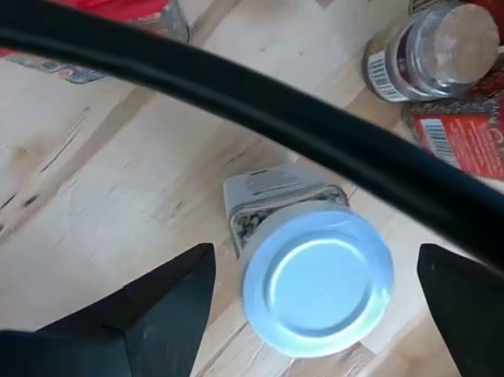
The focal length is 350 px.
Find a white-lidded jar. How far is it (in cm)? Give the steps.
Location: (314, 254)
Edges: (245, 269), (387, 246)
Apparent size = √((387 - 245)² + (269 - 246)²) = 144 px
True size ≈ 4.1 cm
Depth = focal length · true size / apparent size = 350 · 4.1 / 144 = 10.0 cm
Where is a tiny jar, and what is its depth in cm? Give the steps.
Location: (430, 56)
Edges: (370, 87), (494, 25)
Apparent size = √((494 - 370)² + (87 - 25)²) = 139 px
True size ≈ 6.3 cm
Depth = focal length · true size / apparent size = 350 · 6.3 / 139 = 15.9 cm
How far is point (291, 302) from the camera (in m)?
0.098
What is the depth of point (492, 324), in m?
0.074
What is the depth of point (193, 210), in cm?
19.6
